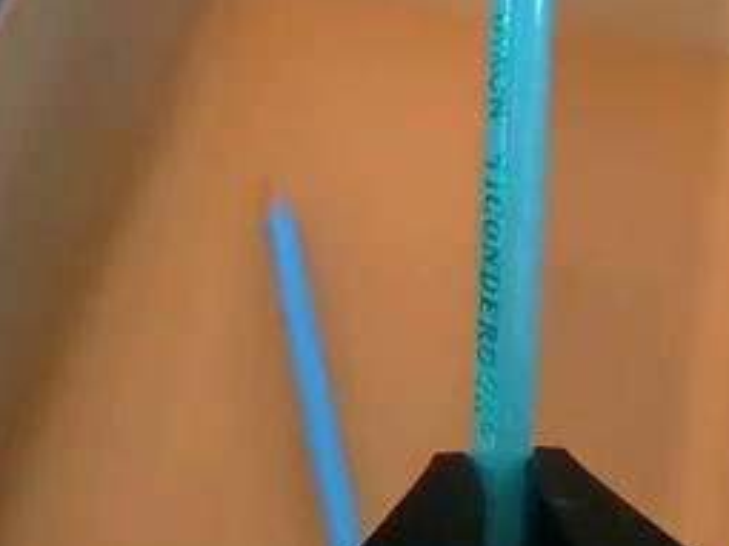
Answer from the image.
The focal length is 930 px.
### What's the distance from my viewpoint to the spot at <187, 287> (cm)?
21.8 cm.

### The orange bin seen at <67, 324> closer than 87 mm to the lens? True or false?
false

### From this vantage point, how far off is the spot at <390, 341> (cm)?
I'd estimate 20.9 cm.

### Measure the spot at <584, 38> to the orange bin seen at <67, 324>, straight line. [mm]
Straight line: 149 mm.

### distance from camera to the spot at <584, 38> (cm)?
24.5 cm.

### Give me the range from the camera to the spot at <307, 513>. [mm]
Looks like 193 mm.

